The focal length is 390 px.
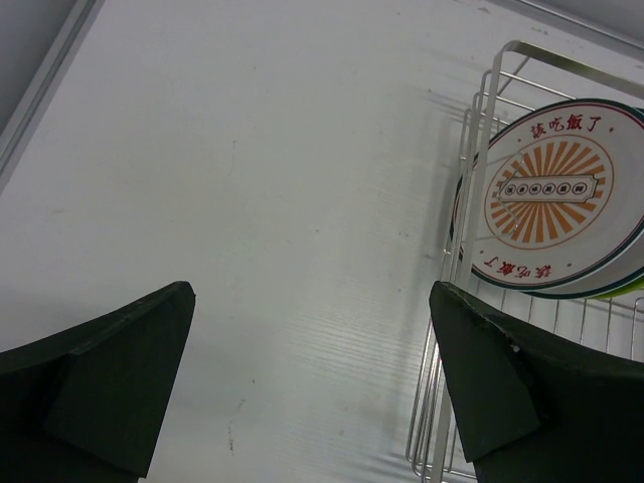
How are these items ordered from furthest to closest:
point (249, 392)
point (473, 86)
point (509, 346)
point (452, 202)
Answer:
point (473, 86) > point (452, 202) > point (249, 392) > point (509, 346)

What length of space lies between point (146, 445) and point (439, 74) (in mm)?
473

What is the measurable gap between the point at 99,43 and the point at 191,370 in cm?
34.2

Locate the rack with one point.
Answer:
(473, 252)

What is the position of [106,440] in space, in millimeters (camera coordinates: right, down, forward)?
(-52, 46, 92)

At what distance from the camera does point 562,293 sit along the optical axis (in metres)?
0.305

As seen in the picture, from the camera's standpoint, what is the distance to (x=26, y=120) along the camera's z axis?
377mm

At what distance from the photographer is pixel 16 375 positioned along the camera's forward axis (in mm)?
66

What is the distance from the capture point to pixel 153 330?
0.381ft

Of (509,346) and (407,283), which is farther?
(407,283)

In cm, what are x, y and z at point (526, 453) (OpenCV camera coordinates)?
(4.1, 4.2, 7.9)

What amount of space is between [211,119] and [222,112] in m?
0.014

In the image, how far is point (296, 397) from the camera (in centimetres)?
35.0

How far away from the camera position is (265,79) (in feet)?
1.379

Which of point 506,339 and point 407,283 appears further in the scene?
point 407,283

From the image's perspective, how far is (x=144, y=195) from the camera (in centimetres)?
37.0

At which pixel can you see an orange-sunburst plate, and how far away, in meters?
(558, 196), 0.326 meters

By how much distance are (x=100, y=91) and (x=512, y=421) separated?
1.464 feet

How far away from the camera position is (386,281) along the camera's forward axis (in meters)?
0.389
